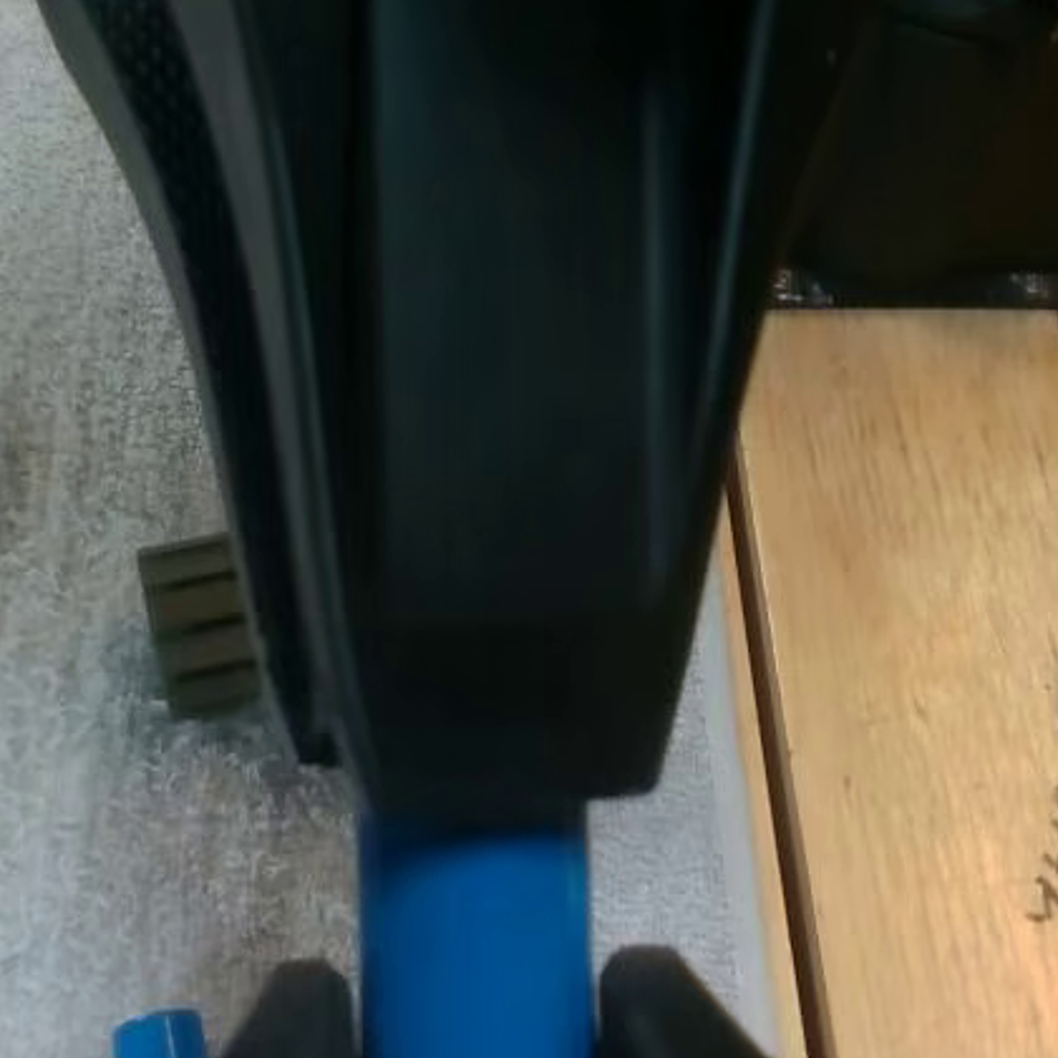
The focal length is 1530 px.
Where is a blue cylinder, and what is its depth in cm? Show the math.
Location: (474, 918)
Edge pixels: (364, 1000), (590, 993)
Size in the image = sqrt((590 - 364)^2 + (1000 - 993)^2) = 226 px
Physical size ≈ 1.4 cm
Depth = focal length * physical size / size in the image = 1530 * 1.4 / 226 = 9.5 cm
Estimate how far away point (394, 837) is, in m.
0.09
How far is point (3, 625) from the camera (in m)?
0.37
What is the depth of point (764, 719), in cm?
36.4
